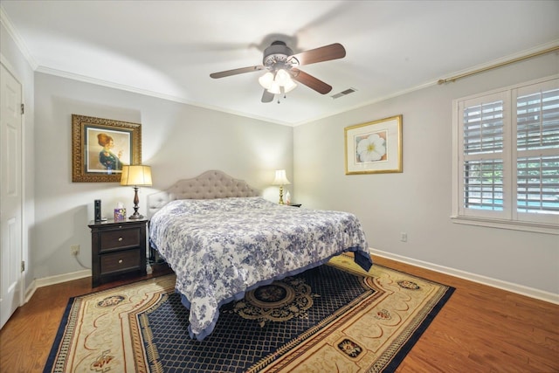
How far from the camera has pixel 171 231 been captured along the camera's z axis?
7.57ft

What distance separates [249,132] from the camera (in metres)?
4.46

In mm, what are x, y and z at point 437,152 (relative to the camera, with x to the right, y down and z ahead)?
(2114, -457, 3016)

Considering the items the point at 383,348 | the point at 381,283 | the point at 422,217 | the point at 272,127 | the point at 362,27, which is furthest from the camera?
the point at 272,127

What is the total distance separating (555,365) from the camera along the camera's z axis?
146 cm

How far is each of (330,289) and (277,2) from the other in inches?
107

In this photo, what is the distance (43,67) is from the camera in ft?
8.59

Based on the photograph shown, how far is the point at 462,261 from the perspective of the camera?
2801 mm

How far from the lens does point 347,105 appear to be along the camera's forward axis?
12.9 feet

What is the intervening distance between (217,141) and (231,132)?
1.13 ft

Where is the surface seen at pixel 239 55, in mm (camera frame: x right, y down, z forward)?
(-428, -1410, 2420)

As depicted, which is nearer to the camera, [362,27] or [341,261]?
[362,27]

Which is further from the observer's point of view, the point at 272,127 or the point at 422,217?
the point at 272,127

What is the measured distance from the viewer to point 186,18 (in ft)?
6.22

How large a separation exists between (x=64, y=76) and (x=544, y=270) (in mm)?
5760

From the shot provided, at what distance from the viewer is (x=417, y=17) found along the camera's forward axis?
1.88 meters

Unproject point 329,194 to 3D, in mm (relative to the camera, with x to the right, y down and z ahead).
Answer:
(985, 154, 4410)

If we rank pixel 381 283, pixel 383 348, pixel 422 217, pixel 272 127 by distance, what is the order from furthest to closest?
pixel 272 127
pixel 422 217
pixel 381 283
pixel 383 348

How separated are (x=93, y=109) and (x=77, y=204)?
4.08 feet

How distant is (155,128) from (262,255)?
272 cm

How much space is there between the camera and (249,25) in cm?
197

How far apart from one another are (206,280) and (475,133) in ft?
11.0

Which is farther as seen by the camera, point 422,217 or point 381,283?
point 422,217
